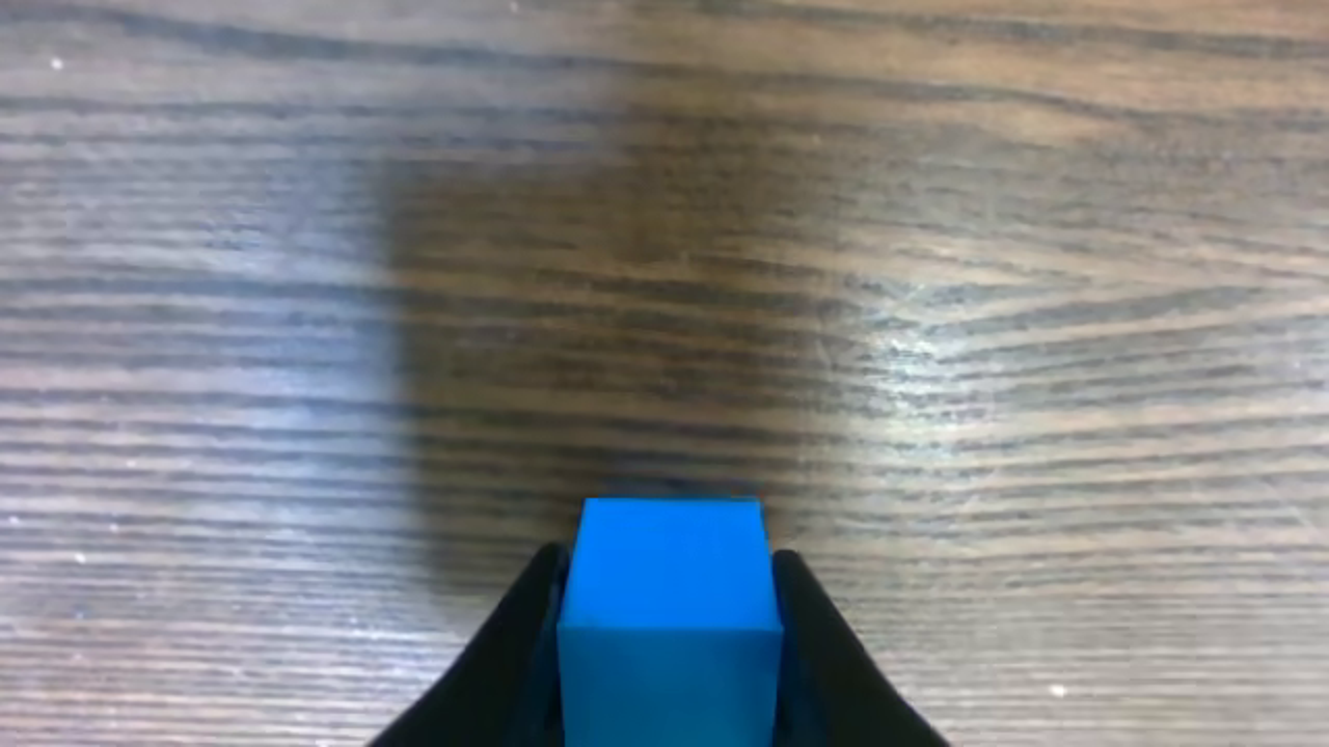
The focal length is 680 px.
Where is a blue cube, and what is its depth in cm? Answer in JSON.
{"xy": [671, 631], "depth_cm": 7.6}
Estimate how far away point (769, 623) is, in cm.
7.8
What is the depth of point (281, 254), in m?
0.09
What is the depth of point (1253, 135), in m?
0.08
